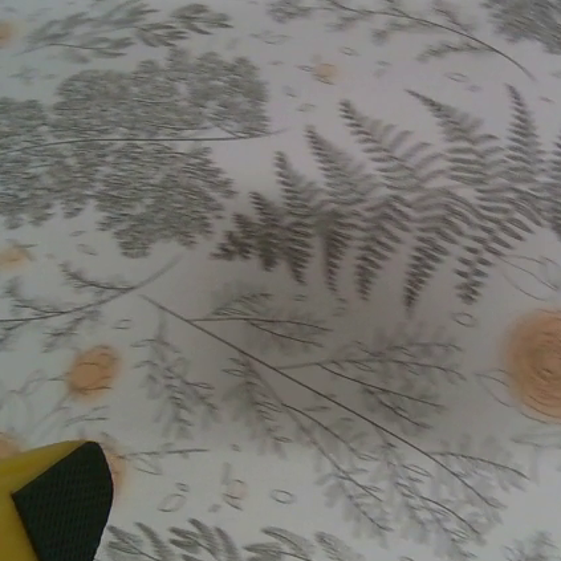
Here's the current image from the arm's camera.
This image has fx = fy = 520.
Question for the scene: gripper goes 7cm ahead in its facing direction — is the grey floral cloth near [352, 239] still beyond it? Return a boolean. true
